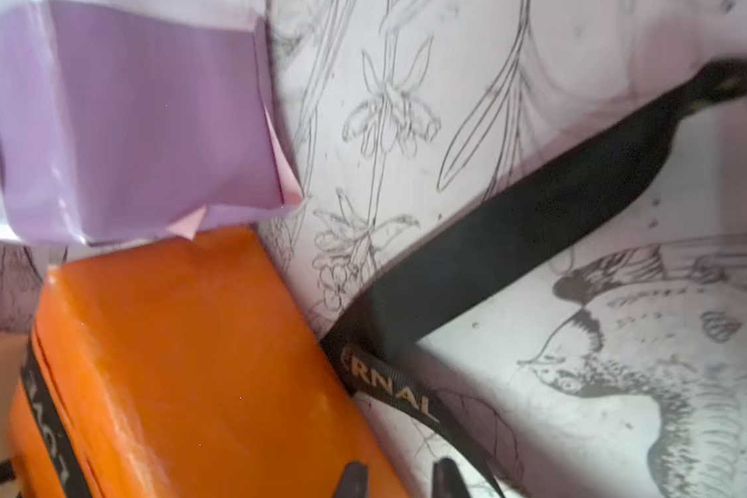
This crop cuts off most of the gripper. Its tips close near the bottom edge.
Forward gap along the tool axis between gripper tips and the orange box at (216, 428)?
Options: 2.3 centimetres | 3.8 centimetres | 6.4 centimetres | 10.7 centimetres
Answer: 3.8 centimetres
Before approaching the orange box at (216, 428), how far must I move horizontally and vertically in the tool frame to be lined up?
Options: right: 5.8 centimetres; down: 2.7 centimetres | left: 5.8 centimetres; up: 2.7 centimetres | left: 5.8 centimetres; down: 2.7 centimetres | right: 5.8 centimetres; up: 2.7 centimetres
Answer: left: 5.8 centimetres; down: 2.7 centimetres
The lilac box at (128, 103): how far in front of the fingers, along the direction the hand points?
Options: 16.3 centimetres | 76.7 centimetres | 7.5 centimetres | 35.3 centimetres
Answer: 7.5 centimetres
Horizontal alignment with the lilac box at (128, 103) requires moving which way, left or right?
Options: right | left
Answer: left
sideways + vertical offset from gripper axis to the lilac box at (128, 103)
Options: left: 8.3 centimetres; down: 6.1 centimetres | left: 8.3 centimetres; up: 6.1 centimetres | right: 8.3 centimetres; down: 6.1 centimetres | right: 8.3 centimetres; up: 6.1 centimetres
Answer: left: 8.3 centimetres; up: 6.1 centimetres
